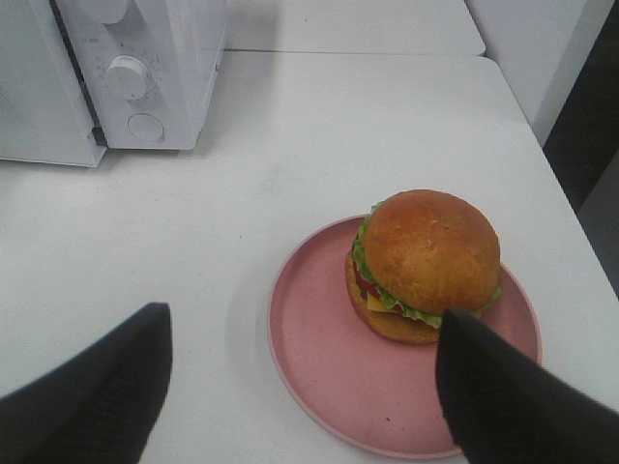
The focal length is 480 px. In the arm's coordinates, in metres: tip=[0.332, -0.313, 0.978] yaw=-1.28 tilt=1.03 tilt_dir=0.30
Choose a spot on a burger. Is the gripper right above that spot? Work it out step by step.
Burger: pixel (427, 264)
Where the gripper would land: below the picture
Offset right in the picture ≈ 0.078 m
Offset up in the picture ≈ 0.117 m
Picture right, in the arm's axes = (cos(yaw), sin(yaw)) = (cos(-1.28), sin(-1.28)) = (0.287, -0.958)
Picture up, in the arm's axes = (-sin(yaw), cos(yaw)) = (0.958, 0.287)
Move = offset right × picture right + offset up × picture up = 0.078 × (0.287, -0.958) + 0.117 × (0.958, 0.287) = (0.134, -0.041) m
Target = tip + move = (0.332, -0.313) + (0.134, -0.041) = (0.466, -0.354) m
Distance to move = √(0.134² + (-0.041)²) = 0.140 m
Lined up (within 0.02 m)? 0.140 ≥ 0.02, so no
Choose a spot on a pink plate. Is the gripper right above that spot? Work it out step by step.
Pink plate: pixel (319, 378)
Where the gripper would land: below the picture
Offset right in the picture ≈ 0.009 m
Offset up in the picture ≈ 0.071 m
Picture right, in the arm's axes = (cos(yaw), sin(yaw)) = (cos(-1.28), sin(-1.28)) = (0.287, -0.958)
Picture up, in the arm's axes = (-sin(yaw), cos(yaw)) = (0.958, 0.287)
Move = offset right × picture right + offset up × picture up = 0.009 × (0.287, -0.958) + 0.071 × (0.958, 0.287) = (0.071, 0.012) m
Target = tip + move = (0.332, -0.313) + (0.071, 0.012) = (0.403, -0.301) m
Distance to move = √(0.071² + 0.012²) = 0.072 m
Lined up (within 0.02 m)? 0.072 ≥ 0.02, so no
